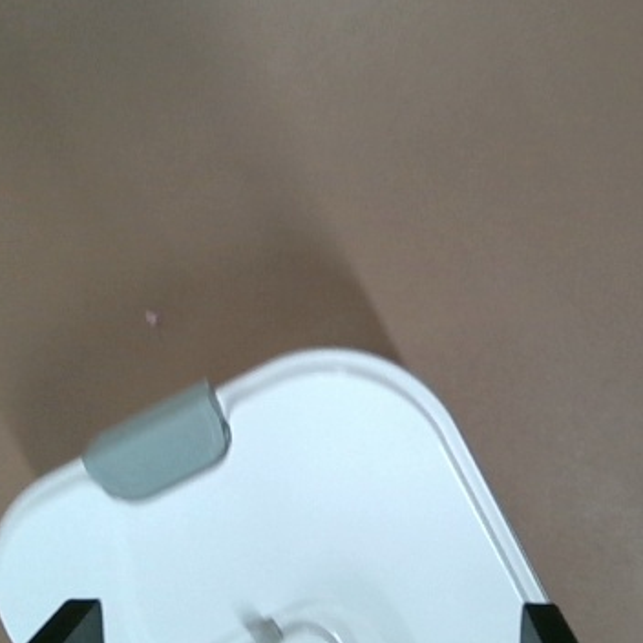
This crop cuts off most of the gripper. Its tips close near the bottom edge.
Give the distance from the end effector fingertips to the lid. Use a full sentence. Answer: The separation between the fingertips and the lid measures 15.4 cm.
